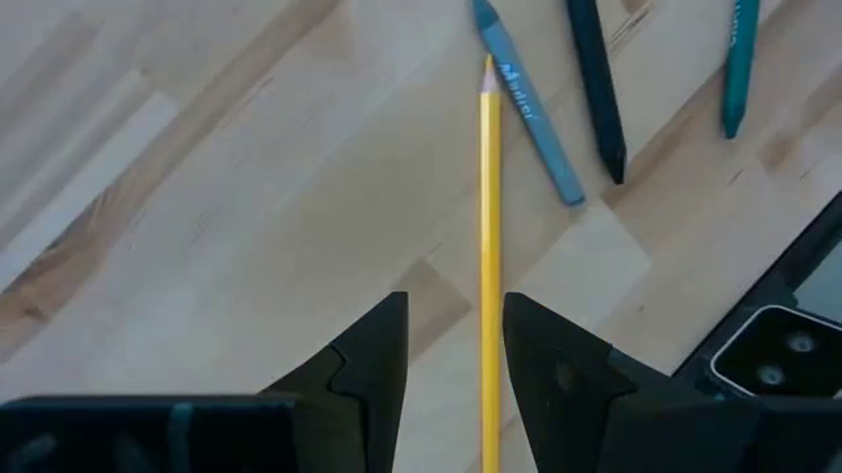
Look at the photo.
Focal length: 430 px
If a sheet were pulled sideways across the picture so it covered the teal pen @ (741, 51) before the yellow pencil @ (490, 99), which side would it come from, right or left?
Options: right | left

right

Which side of the teal pen @ (741, 51) needs a block so the yellow pencil @ (490, 99) can't slide sideways into it, left or right, from the camera's view?
Options: right | left

left

